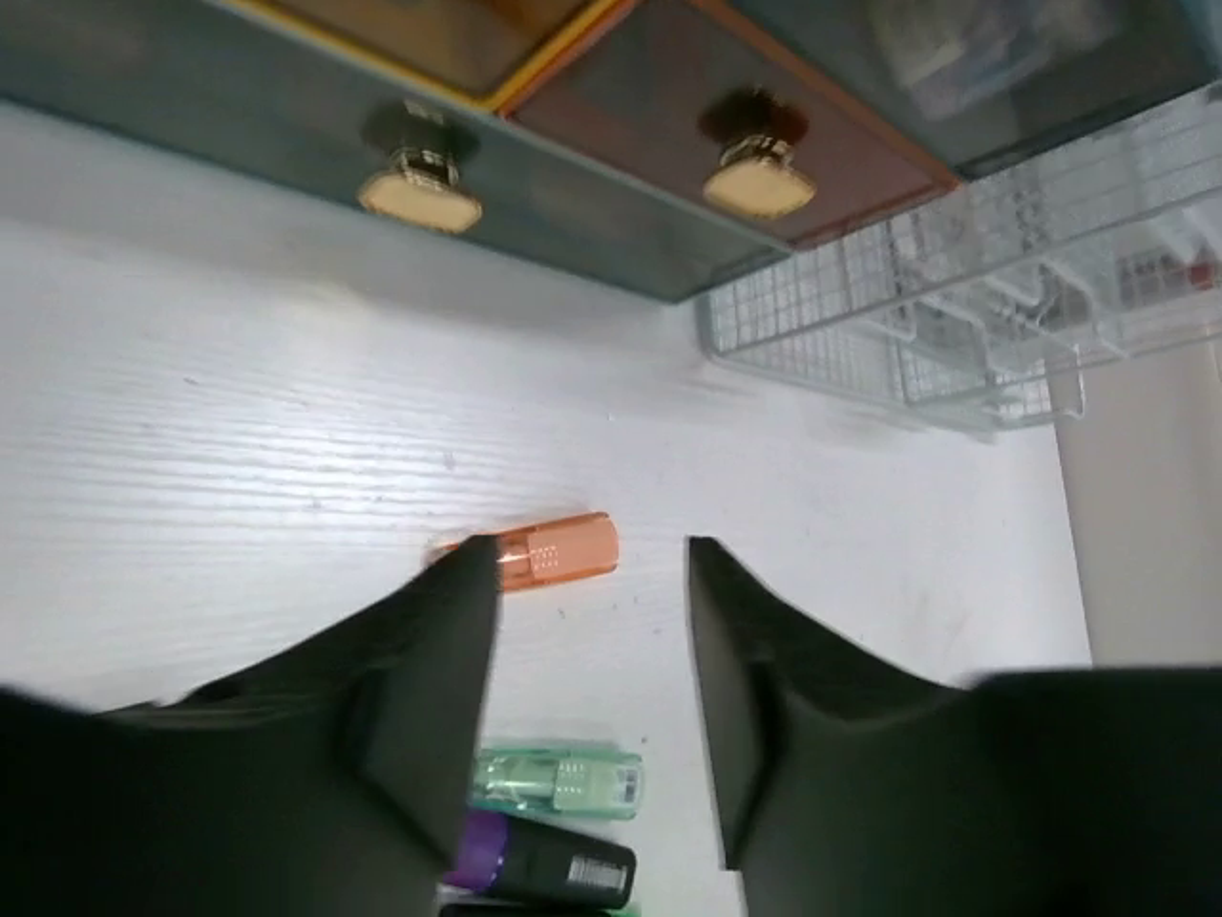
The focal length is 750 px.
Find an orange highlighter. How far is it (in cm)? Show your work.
Pixel: (569, 549)
Edge pixels: (551, 522), (563, 580)
Size in the image = sqrt((563 - 551)**2 + (580 - 522)**2) = 59 px
True size ~ 2.4 cm
Distance from the camera = focal length * true size / size in the image = 750 * 2.4 / 59 = 30.5 cm
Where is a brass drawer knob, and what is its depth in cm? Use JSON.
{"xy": [757, 128], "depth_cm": 23.7}
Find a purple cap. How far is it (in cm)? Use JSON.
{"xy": [485, 835], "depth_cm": 25.9}
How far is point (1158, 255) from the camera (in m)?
0.490
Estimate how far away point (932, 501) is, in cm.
56.6
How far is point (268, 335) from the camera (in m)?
0.251
